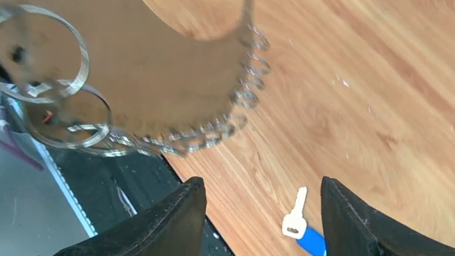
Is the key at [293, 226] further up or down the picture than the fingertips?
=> In the picture, the key at [293, 226] appears further down.
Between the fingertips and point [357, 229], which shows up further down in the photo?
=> Point [357, 229] is further down in the photo.
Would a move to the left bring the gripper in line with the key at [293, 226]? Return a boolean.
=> false
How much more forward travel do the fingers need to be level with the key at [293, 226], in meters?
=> It's 0.086 meters.
